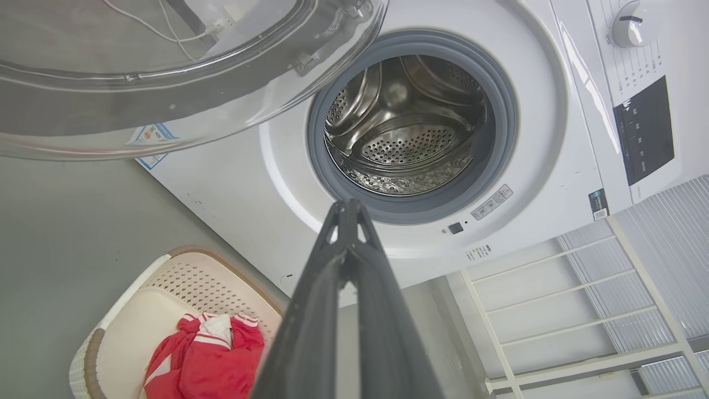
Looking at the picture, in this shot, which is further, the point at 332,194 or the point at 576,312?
the point at 576,312

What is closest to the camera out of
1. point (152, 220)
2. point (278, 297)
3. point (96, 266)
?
point (96, 266)

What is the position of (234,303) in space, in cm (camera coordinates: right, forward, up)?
(-22.2, 51.1, -21.0)

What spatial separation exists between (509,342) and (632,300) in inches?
29.02

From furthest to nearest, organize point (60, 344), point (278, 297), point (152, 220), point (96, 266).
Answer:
1. point (278, 297)
2. point (152, 220)
3. point (96, 266)
4. point (60, 344)

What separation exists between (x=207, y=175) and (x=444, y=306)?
1.692 meters

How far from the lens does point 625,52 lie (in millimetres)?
349

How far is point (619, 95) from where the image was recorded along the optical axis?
1.228ft

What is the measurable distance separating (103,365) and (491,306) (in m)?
2.044

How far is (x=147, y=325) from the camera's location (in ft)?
1.469

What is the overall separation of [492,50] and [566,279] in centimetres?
192.0

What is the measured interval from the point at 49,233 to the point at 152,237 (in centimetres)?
14.9

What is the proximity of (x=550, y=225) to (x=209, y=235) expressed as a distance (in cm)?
70.6

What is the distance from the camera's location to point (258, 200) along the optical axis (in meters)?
0.542

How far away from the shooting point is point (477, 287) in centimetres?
192.2

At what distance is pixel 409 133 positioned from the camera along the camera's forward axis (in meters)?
0.843

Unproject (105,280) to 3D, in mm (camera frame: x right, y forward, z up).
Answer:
(-405, 431, -144)

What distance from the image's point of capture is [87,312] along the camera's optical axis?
0.393 m

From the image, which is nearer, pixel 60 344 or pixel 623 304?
pixel 60 344

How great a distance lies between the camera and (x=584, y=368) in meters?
1.482

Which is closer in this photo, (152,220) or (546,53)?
(546,53)

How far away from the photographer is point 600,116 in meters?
0.389

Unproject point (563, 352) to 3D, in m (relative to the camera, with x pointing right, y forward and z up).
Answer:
(1.278, 1.578, -0.967)
